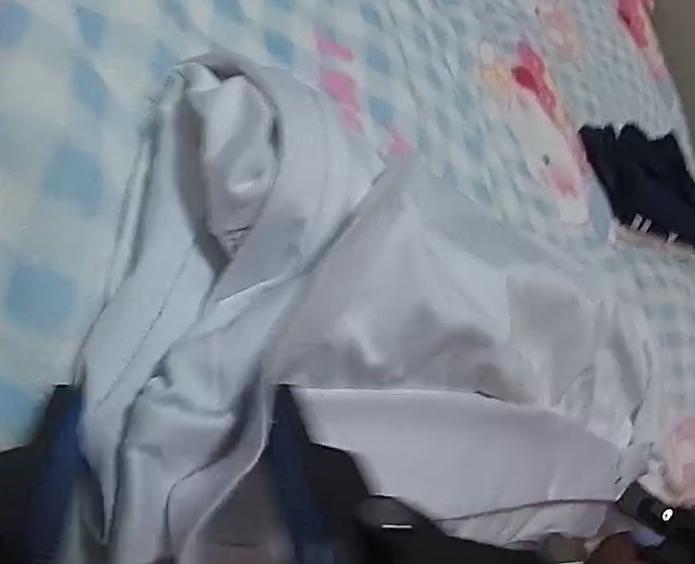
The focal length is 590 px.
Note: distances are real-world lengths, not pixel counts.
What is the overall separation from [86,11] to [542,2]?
70.9 centimetres

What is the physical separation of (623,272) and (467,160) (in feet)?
0.94

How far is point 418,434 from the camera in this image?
0.494ft

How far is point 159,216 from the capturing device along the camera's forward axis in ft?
0.43

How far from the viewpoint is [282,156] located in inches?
5.18

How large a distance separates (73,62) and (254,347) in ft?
0.27

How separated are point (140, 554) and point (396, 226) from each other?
0.302ft

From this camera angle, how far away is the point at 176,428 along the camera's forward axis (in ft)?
0.36

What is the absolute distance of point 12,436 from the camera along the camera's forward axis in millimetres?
99

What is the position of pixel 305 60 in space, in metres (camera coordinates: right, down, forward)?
(-0.013, -0.086, 0.221)

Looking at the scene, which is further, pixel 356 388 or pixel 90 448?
pixel 356 388

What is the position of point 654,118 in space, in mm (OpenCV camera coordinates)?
(467, -220, 768)

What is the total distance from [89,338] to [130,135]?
0.175 ft

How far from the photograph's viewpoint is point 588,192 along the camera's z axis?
0.49 meters

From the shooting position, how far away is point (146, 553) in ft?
0.35

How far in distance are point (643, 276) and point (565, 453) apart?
40.3 centimetres

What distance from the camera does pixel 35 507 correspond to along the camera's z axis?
0.244 feet

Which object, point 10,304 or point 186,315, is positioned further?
point 186,315

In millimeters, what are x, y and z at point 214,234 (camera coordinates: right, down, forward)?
(-30, -11, 132)

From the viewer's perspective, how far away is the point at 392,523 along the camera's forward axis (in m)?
0.09

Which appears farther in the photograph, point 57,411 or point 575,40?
point 575,40

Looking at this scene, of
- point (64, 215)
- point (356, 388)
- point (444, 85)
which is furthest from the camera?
point (444, 85)

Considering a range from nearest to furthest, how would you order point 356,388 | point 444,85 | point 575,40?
point 356,388
point 444,85
point 575,40
